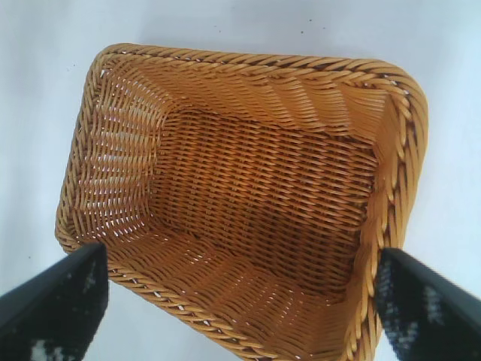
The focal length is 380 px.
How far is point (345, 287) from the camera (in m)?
0.281
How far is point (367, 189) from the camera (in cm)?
28.3
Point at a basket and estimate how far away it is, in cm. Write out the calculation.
Pixel: (255, 59)
Opposite edges: (207, 336), (269, 55)
Apparent span = √((269 − 207)² + (336 − 55)²) = 288 px
Physical span ≈ 18.2 cm
Distance from the camera = focal length × physical span ÷ apparent span = 380 × 18.2 ÷ 288 = 24.0 cm
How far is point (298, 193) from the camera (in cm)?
31.0
